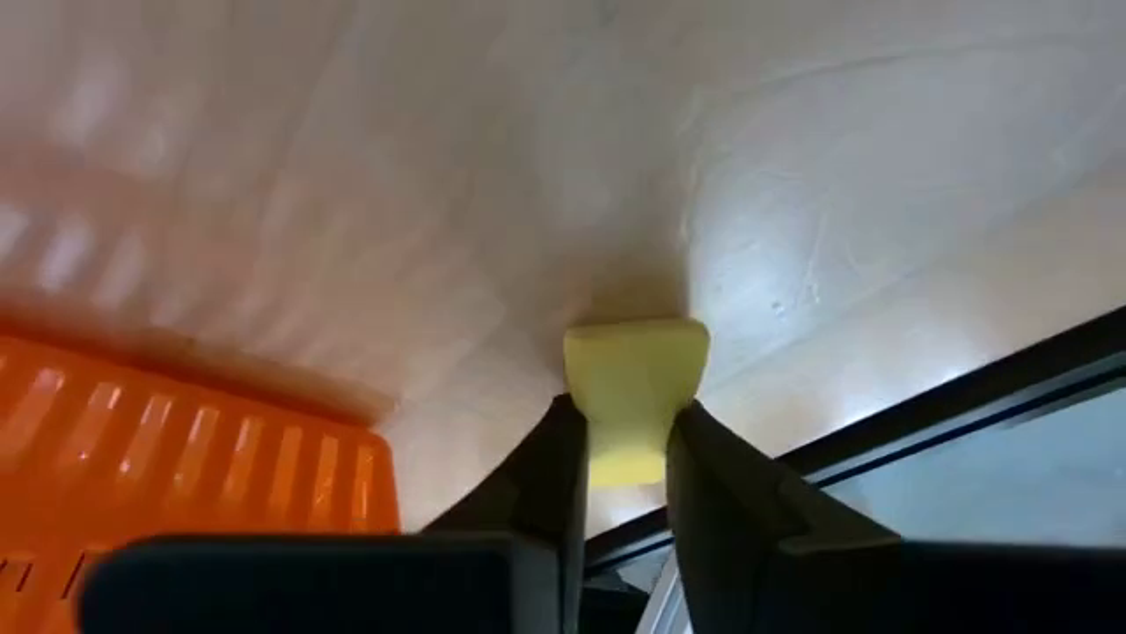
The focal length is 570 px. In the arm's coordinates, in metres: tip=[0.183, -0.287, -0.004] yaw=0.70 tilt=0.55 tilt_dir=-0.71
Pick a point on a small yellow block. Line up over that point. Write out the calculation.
Small yellow block: pixel (634, 395)
Where the gripper would land: (621, 422)
Gap right in the image ≈ 0.002 m
Gap up in the image ≈ 0.010 m
Image right, in the arm's axes = (cos(yaw), sin(yaw)) = (cos(0.70), sin(0.70)) = (0.765, 0.644)
Image up, in the arm's axes = (-sin(yaw), cos(yaw)) = (-0.644, 0.765)
Move = gap right × image right + gap up × image up = 0.002 × (0.765, 0.644) + 0.010 × (-0.644, 0.765) = (-0.005, 0.009) m
New position = tip + move = (0.183, -0.287) + (-0.005, 0.009) = (0.178, -0.278) m
Length of the move = √((-0.005)² + 0.009²) = 0.010 m
Lined up before the move (within 0.02 m)? 0.010 < 0.02, so yes
